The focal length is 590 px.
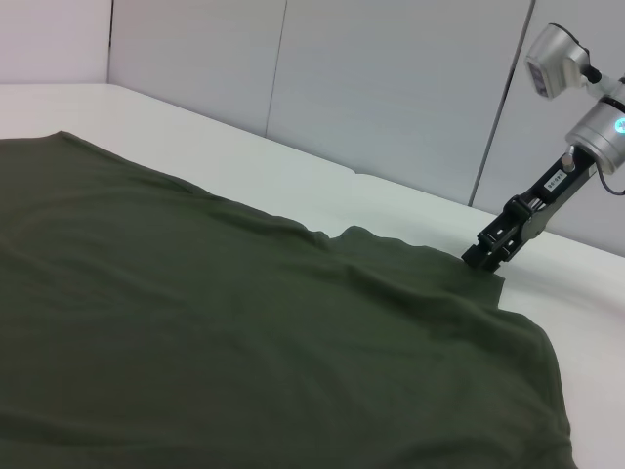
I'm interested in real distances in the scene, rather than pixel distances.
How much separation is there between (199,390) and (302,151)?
26.91 inches

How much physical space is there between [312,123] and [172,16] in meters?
0.340

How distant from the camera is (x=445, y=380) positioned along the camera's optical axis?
16.97 inches

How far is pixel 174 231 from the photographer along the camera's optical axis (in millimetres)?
595

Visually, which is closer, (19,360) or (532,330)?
(19,360)

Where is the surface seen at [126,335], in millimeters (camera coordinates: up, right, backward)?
(-67, -124, -414)

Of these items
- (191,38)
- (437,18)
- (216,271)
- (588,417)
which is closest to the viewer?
(588,417)

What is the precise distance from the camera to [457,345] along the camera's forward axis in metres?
0.478

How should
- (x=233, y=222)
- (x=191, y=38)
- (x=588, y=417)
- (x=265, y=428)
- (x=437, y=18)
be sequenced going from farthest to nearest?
1. (x=191, y=38)
2. (x=437, y=18)
3. (x=233, y=222)
4. (x=588, y=417)
5. (x=265, y=428)

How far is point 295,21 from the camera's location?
95.7 cm

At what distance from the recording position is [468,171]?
869 mm

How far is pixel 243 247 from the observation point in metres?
0.588

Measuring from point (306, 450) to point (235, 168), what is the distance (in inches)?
21.95

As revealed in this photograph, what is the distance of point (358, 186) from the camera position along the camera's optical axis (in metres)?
0.876

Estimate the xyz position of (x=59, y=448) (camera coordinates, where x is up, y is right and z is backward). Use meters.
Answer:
(-0.108, -0.127, -0.308)

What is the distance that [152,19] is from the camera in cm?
110.1

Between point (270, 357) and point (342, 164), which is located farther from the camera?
point (342, 164)

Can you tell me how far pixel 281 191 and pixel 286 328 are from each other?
0.353 metres

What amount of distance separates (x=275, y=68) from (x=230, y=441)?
77.3 cm

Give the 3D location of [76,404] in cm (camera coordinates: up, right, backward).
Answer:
(-9.4, -13.1, -34.2)

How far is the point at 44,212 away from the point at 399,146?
0.533 m

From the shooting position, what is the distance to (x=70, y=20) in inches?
42.41

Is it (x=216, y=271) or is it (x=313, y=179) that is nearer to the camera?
(x=216, y=271)
